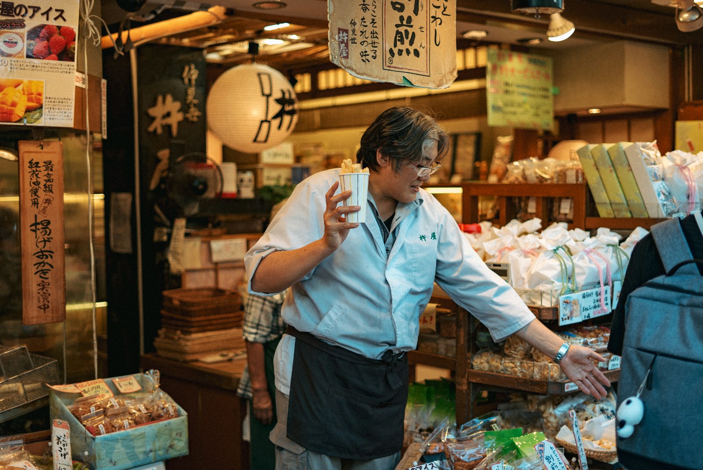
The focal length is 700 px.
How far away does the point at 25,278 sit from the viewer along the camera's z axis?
9.01 ft

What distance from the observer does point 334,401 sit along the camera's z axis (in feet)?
7.40

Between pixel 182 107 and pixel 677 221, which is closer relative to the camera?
pixel 677 221

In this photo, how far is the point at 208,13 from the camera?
4.32 m

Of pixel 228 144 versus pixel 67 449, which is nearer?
pixel 67 449

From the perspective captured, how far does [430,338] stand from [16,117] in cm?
189

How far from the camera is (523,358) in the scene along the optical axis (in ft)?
8.58

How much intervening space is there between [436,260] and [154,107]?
3.62 m

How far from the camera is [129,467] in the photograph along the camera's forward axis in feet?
7.92

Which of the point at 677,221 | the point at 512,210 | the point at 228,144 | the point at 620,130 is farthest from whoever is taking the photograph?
the point at 620,130

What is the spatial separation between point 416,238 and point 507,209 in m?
1.60

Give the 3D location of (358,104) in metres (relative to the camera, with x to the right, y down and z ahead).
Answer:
(0.08, -1.46, 7.80)

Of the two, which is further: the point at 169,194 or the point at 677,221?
the point at 169,194

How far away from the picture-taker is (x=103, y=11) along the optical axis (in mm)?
5168

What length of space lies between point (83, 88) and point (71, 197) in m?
0.47

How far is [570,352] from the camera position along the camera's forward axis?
7.77 ft

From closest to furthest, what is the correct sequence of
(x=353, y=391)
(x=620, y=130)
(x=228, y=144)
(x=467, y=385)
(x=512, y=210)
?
(x=353, y=391) → (x=467, y=385) → (x=512, y=210) → (x=228, y=144) → (x=620, y=130)

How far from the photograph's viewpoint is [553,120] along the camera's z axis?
618cm

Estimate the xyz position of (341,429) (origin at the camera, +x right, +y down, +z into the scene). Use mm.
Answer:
(-33, 629, 2256)

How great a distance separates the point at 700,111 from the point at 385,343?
4.40 meters

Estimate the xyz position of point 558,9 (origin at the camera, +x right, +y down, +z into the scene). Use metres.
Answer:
(0.86, -0.94, 2.92)

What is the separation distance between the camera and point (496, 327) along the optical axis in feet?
8.11

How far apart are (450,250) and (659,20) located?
4.02 metres
